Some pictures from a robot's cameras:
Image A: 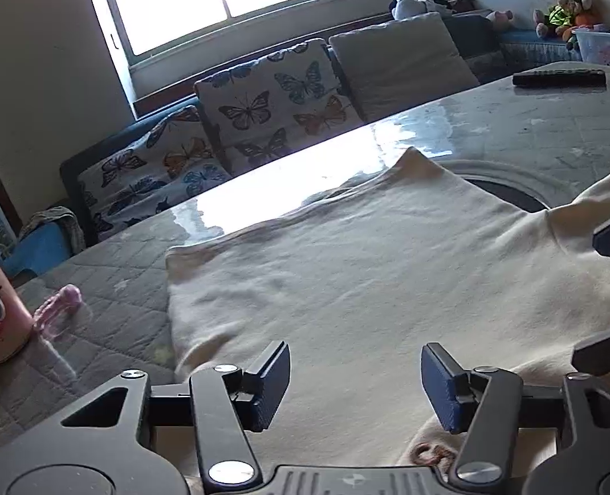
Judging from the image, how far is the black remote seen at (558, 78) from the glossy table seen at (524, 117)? 0.183 m
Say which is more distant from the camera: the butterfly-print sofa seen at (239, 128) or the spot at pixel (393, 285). the butterfly-print sofa seen at (239, 128)
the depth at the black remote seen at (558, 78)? 0.562 m
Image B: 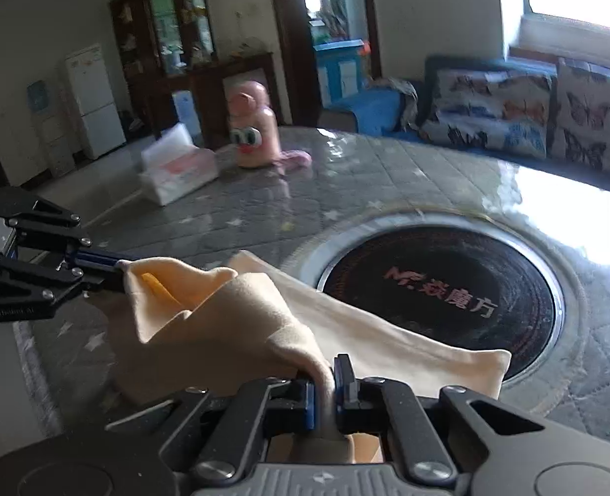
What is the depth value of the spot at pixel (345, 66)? 3.377 m
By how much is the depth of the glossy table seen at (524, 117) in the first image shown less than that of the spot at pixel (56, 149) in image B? 3.378 m
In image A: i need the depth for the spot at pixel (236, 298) 0.330 m
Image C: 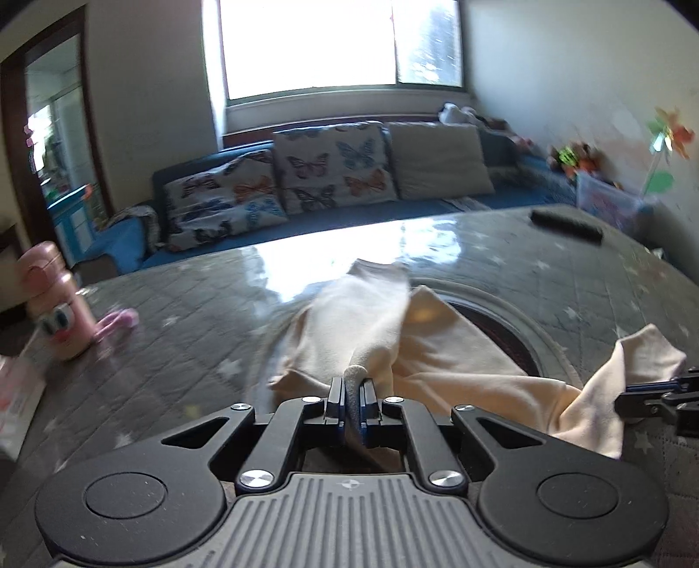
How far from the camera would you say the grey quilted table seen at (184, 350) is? 0.323 m
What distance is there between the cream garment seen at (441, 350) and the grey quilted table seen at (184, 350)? 0.272 m
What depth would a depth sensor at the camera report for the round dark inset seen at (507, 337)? 0.313 m
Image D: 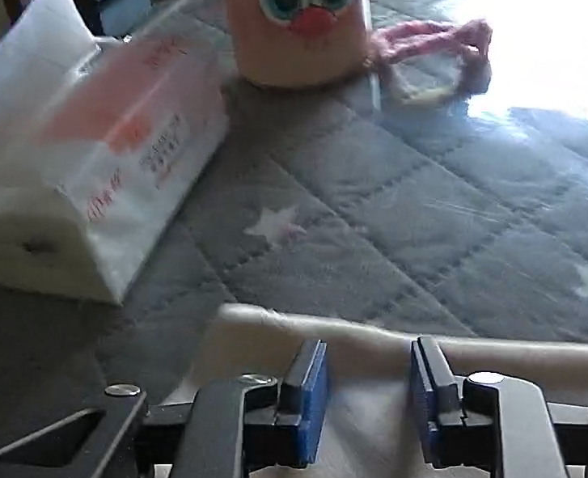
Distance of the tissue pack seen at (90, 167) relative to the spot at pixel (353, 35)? 0.177 m
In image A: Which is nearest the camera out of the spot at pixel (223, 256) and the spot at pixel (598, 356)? the spot at pixel (598, 356)
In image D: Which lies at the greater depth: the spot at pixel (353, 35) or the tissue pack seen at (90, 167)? the spot at pixel (353, 35)
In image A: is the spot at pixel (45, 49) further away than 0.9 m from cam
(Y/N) Y
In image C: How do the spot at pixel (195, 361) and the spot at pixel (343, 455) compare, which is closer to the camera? the spot at pixel (343, 455)
